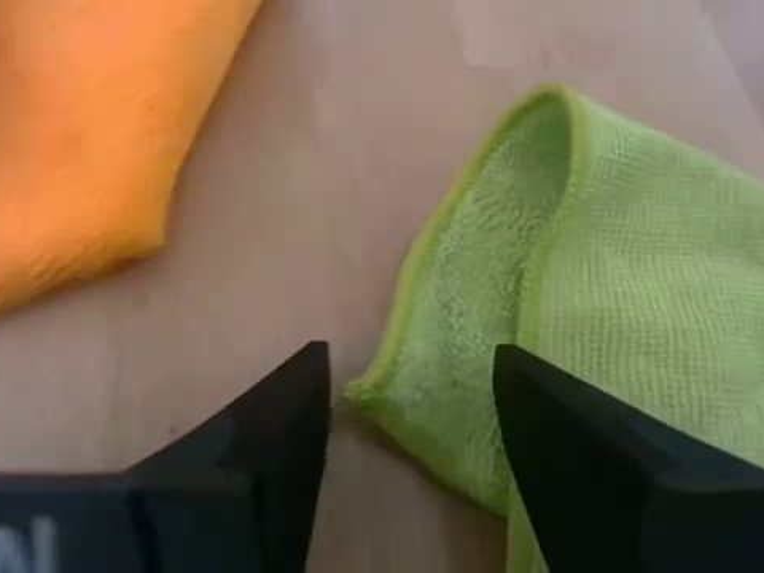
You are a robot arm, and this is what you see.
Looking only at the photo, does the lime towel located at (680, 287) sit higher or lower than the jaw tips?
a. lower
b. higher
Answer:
b. higher
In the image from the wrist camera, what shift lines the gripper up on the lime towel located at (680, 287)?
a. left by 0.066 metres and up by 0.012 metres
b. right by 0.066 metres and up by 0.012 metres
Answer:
b. right by 0.066 metres and up by 0.012 metres
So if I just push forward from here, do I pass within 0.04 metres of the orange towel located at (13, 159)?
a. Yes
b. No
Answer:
b. No
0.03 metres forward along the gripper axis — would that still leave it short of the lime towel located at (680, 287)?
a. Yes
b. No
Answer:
b. No
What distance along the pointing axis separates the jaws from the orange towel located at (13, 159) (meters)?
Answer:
0.009 metres
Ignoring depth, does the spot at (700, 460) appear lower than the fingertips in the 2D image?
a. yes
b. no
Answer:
a. yes
